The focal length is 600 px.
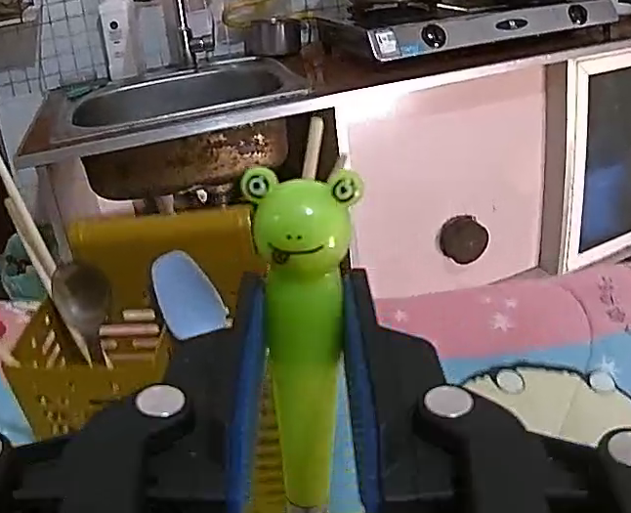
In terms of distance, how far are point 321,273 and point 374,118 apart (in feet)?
3.764

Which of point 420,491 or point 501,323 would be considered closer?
point 420,491

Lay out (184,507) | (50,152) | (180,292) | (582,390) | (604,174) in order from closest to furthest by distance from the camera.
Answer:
(184,507) → (180,292) → (582,390) → (50,152) → (604,174)

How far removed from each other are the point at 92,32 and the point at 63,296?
1340mm

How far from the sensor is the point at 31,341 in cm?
30.8

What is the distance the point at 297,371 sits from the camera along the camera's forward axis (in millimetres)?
117

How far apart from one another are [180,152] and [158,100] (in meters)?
0.193

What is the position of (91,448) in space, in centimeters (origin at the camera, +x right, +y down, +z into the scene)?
(-2.8, 2.6, 7.2)

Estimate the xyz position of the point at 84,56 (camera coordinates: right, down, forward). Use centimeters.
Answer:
(-62.1, -51.5, 145.8)

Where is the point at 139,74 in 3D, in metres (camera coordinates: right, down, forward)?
(-0.457, -0.458, 1.455)

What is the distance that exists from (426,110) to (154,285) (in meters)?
1.044

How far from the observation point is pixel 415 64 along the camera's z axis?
1198 mm

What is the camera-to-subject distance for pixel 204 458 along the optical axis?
0.077 m

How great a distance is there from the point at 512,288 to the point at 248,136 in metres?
0.801

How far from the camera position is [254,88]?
1266mm

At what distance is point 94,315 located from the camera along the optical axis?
33.1 centimetres

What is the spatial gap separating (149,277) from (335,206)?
0.790ft

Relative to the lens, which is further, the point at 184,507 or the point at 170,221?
the point at 170,221

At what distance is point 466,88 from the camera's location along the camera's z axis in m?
1.265

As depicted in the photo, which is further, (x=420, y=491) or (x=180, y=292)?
(x=180, y=292)

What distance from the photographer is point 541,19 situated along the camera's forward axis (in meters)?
1.267

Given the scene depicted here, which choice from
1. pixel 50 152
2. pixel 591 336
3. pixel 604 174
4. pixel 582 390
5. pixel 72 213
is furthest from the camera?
pixel 604 174

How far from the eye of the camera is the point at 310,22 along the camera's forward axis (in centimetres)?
148.8
